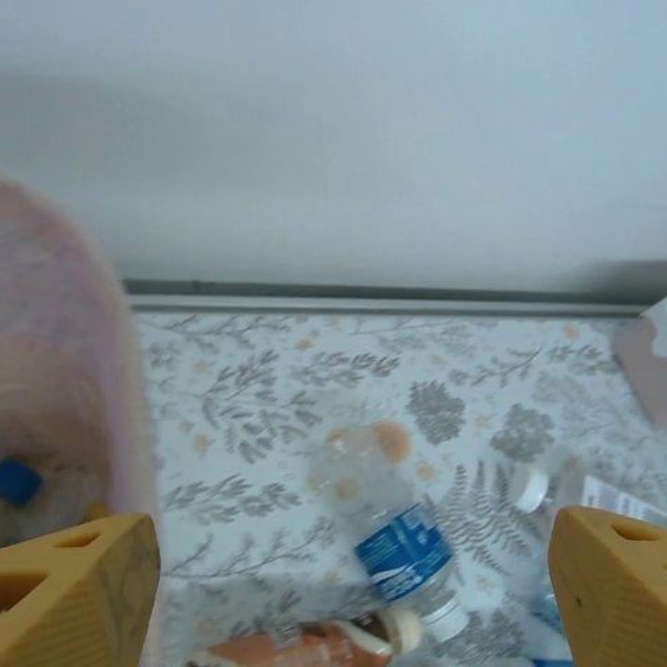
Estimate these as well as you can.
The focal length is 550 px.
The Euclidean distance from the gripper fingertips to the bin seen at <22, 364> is 27 cm.
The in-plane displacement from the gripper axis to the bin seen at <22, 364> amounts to 18 cm to the left and 7 cm down.
